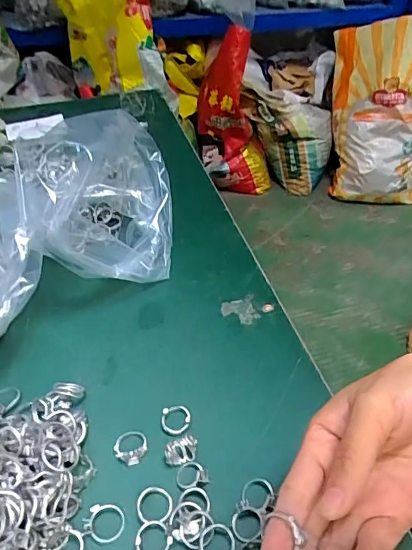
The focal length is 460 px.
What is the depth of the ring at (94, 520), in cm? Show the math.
Endpoints: (83, 524), (125, 524)
Actual size ≈ 2.5 cm
Size in the image = 125 - 83 = 42 px
Depth = focal length · actual size / size in the image = 460 · 2.5 / 42 = 27.4 cm
